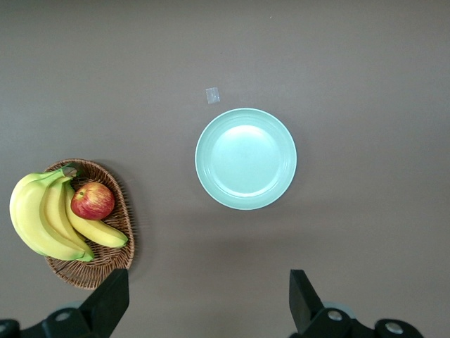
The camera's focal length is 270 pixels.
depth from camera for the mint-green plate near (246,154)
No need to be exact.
~546 millimetres.
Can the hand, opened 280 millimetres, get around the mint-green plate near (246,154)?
Yes.
